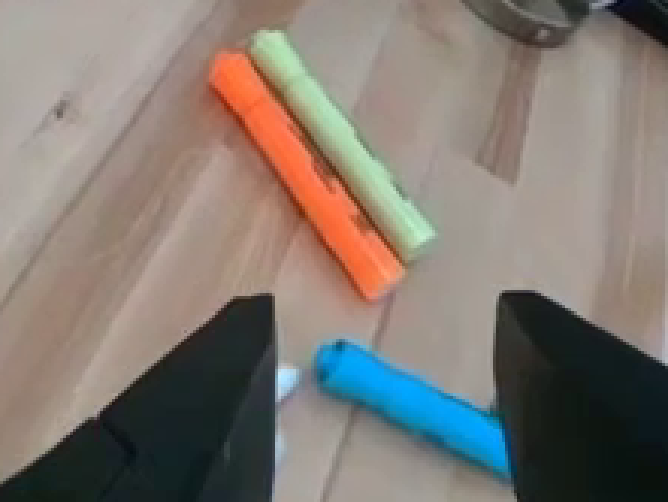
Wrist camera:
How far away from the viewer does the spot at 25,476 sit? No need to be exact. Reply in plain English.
Approximately 7 centimetres.
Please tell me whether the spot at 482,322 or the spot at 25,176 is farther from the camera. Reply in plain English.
The spot at 482,322 is deeper.
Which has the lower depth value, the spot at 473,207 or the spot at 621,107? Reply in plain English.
The spot at 473,207 is closer to the camera.
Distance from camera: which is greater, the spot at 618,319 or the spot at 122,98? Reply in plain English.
The spot at 618,319, I'd say.
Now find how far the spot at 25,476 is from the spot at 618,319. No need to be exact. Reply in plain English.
Straight line: 42 centimetres.
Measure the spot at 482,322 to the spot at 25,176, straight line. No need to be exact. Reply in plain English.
They're about 19 centimetres apart.
